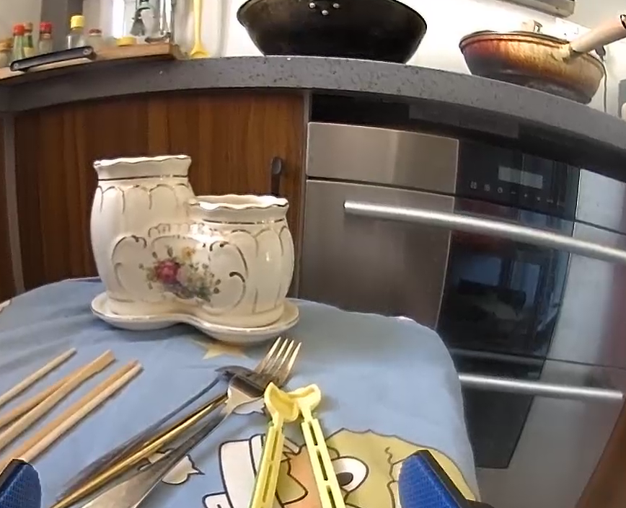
Which is farther from the spot the photo was taken from, pixel <500, 95> or the steel oven at pixel <495, 294>?
The steel oven at pixel <495, 294>.
How far are pixel <500, 95> and the steel oven at pixel <495, 294> from each other?
Approx. 27.0 cm.
What's nearer the camera in this picture, pixel <266, 313> or pixel <27, 258>?
Pixel <266, 313>.
how far away is pixel <547, 293> from the camera in this shot
Approx. 58.9 cm.
Which is at a greater distance from the camera, pixel <521, 181> or pixel <432, 32>?
Pixel <432, 32>.
I'd like to know the distance between pixel <432, 32> and pixel <547, 293>.
Approx. 78.1 cm.
